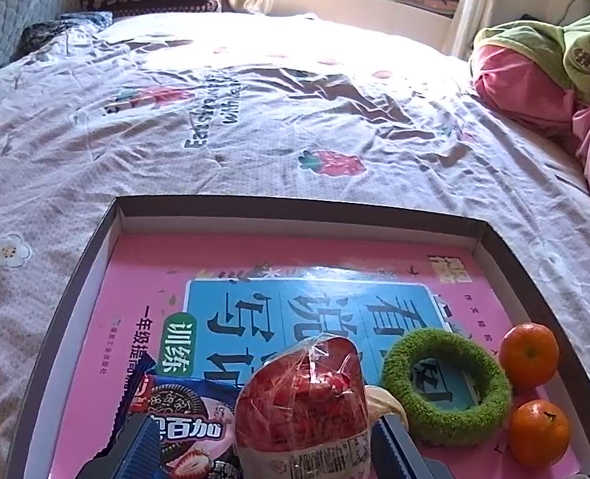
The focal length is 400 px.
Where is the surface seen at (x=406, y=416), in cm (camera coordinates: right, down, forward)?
(5.5, 8.2, 17.4)

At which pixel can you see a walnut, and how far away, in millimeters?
(385, 399), 164 millimeters

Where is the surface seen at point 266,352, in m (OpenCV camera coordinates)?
(-0.015, 0.062, 0.214)

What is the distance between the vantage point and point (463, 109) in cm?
67.1

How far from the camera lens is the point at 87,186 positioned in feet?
1.052

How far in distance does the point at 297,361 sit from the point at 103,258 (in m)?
0.170

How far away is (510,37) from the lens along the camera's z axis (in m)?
0.834

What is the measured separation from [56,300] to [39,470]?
0.396 ft

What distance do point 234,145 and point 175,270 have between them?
7.87 inches

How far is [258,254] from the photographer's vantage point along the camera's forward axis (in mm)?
284

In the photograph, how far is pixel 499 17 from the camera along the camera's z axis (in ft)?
7.730

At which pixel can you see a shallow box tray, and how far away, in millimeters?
(295,209), 303 millimeters

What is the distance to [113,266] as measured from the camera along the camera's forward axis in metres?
0.255

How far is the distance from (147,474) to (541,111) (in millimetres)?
958

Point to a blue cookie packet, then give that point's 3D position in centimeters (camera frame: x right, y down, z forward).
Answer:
(185, 431), at (-4.5, 7.7, 14.5)

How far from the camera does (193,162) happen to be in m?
0.386

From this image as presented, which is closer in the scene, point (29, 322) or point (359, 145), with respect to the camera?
point (29, 322)

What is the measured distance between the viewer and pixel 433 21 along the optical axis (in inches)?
99.31

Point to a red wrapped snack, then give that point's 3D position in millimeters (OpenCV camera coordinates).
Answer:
(305, 431), at (4, 64, 124)

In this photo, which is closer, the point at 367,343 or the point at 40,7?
the point at 367,343

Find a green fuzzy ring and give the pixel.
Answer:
(446, 391)

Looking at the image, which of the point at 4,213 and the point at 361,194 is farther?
the point at 361,194
